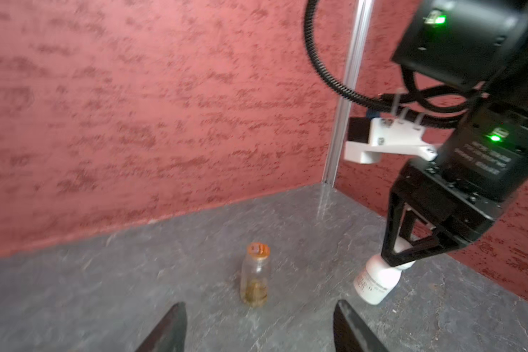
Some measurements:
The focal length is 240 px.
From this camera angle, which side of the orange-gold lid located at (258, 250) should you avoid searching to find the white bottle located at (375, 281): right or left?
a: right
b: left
b
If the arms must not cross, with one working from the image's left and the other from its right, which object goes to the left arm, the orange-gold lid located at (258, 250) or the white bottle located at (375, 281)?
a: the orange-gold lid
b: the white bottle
a
